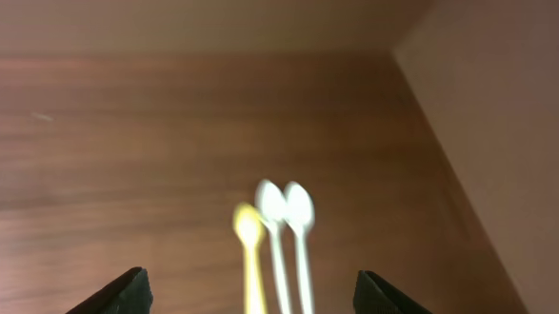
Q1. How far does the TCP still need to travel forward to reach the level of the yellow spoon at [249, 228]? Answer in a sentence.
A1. Depth-wise, along the approach, the yellow spoon at [249, 228] lies in front of the fingers by 25.4 centimeters.

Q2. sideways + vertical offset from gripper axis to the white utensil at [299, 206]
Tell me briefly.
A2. It's 6.1 centimeters right and 14.0 centimeters down.

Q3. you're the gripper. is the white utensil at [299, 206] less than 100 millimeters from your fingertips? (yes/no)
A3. no

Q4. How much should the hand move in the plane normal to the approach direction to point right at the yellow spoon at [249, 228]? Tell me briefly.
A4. Shift 0.5 centimeters left and 15.9 centimeters down.

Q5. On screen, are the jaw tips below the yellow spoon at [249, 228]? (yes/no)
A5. Yes.

